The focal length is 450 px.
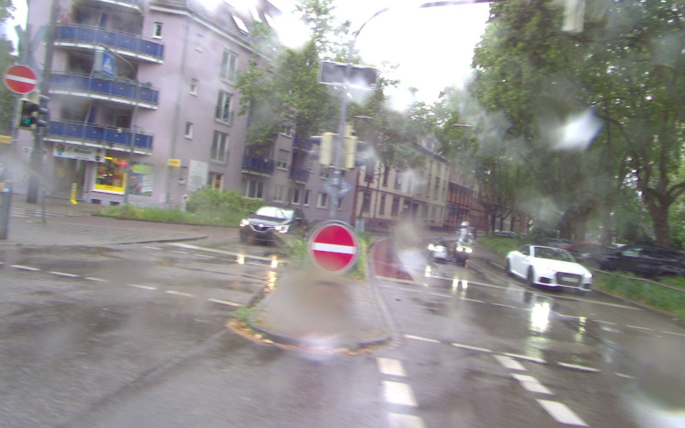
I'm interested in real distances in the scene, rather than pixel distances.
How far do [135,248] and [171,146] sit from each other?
18.9 meters

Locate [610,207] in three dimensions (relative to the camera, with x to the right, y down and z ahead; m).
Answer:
(17.39, -0.40, 27.80)

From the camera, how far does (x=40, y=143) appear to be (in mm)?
10557

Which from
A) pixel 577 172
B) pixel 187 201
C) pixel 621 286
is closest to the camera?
pixel 621 286

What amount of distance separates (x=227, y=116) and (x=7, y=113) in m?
22.6

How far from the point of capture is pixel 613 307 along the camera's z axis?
11.7 meters

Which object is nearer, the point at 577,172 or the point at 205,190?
the point at 205,190

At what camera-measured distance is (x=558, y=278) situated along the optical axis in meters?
13.2

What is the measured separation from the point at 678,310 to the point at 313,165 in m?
33.5

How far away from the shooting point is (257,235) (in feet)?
51.6

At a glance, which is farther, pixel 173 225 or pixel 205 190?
pixel 205 190

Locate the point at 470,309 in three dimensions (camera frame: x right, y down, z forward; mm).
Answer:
(2568, 1849, 8781)

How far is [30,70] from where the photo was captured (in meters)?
10.3

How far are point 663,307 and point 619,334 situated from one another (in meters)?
5.33

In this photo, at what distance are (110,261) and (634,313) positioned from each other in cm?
1241

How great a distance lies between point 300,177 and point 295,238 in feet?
111

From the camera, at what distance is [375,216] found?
5.71 metres

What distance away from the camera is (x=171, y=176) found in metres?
28.8

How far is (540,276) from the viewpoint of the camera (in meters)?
13.6

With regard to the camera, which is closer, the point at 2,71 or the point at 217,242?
the point at 2,71

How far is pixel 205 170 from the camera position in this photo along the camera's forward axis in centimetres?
3110

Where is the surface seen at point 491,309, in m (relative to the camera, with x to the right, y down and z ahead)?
(3.08, 1.90, 9.02)

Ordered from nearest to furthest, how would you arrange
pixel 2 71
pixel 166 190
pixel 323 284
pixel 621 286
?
pixel 323 284 → pixel 2 71 → pixel 621 286 → pixel 166 190
